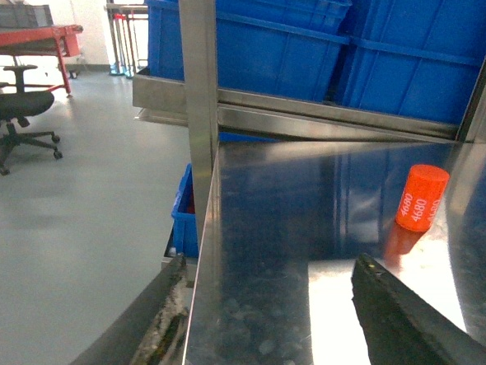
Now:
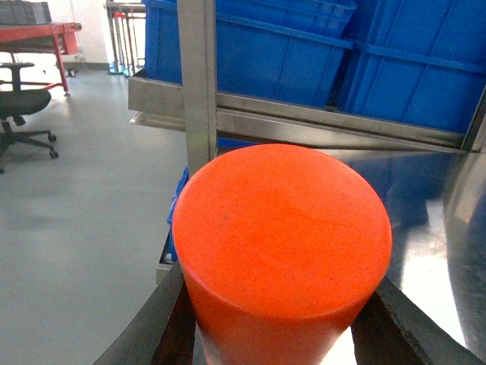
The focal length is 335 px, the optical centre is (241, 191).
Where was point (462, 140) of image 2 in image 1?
[456, 131]
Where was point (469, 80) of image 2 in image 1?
[461, 72]
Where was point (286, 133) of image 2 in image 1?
[285, 126]
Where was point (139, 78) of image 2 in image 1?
[143, 76]
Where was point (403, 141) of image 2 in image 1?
[399, 133]
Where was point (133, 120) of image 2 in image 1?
[137, 117]
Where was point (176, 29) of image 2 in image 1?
[178, 28]
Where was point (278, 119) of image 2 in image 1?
[277, 114]
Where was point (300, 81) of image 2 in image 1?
[298, 77]
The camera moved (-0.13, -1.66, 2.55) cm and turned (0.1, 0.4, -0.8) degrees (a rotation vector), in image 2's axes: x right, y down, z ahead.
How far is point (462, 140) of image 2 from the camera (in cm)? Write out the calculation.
Match in image 1: (456, 131)
Lens distortion: small
With the camera's turn undone = (456, 131) rotated by (-0.1, -0.4, 0.8) degrees = (453, 135)
Parallax in x = 453 - 462 = -9 px, too small to triangulate
Depth ≈ 77.1 cm
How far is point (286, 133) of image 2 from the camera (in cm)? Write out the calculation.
Match in image 1: (285, 126)
Lens distortion: small
With the camera's turn undone = (285, 126) rotated by (-0.1, -0.4, 0.8) degrees = (284, 127)
Parallax in y = 127 - 133 = -6 px, too small to triangulate
Depth ≈ 72.8 cm
